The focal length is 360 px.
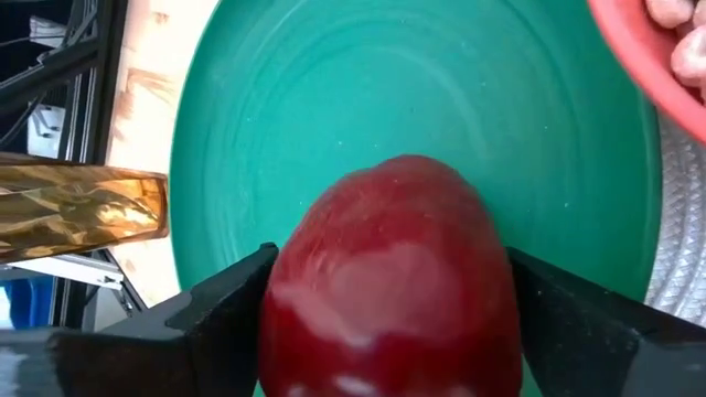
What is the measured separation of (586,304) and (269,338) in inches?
2.48

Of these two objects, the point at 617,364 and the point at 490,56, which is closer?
the point at 617,364

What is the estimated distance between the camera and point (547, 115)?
13.5 centimetres

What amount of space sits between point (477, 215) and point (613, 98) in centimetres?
7.1

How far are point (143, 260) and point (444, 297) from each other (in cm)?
39.1

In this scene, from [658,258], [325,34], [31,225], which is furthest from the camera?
[31,225]

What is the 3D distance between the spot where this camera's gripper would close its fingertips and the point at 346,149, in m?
0.10

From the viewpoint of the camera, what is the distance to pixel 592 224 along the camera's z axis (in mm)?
121

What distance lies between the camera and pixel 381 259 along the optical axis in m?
0.07

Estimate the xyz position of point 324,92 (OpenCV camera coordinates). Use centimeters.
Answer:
(-1.8, -6.2, 20.3)

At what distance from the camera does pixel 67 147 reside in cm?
47.8

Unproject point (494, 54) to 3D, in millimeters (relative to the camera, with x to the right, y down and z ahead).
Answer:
(57, -60, 146)

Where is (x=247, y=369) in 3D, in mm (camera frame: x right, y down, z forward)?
(-24, 38, 80)

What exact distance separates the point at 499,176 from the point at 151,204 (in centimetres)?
29.3

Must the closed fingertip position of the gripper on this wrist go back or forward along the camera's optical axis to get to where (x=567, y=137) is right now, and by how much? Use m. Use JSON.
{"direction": "forward", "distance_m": 0.021}

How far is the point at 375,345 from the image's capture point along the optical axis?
0.07m

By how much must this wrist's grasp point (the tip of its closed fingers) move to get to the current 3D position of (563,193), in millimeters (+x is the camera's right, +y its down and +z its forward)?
(66, -21, 22)

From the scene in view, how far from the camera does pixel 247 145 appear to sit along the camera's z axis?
23.8 centimetres

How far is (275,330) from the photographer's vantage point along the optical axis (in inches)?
2.87

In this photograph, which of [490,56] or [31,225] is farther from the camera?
[31,225]

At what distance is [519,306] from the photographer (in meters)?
0.09

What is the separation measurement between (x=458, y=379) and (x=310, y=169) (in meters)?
0.16

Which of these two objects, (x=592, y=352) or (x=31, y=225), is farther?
(x=31, y=225)

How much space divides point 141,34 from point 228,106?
24.0 cm

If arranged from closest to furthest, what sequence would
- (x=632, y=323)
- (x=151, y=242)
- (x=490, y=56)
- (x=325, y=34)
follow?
(x=632, y=323), (x=490, y=56), (x=325, y=34), (x=151, y=242)

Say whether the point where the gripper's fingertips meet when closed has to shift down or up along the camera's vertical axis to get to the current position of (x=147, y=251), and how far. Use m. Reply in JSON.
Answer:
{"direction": "down", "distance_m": 0.034}

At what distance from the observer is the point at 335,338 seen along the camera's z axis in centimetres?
6.6
